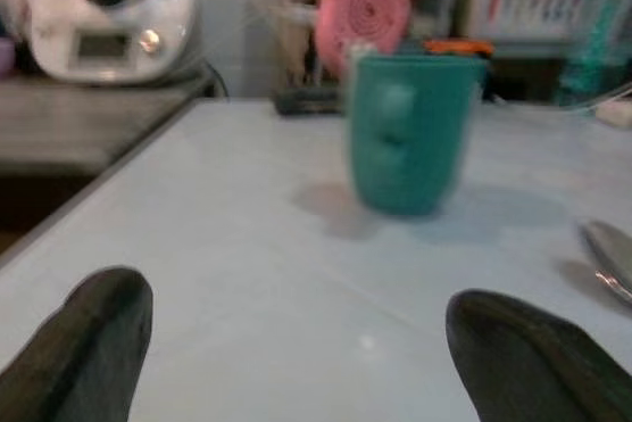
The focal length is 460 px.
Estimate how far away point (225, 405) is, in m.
0.172
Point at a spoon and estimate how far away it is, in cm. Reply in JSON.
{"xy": [607, 243], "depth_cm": 25.8}
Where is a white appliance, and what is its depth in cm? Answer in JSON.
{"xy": [88, 39], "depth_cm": 79.4}
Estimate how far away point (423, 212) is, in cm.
32.3
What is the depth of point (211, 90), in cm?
90.5
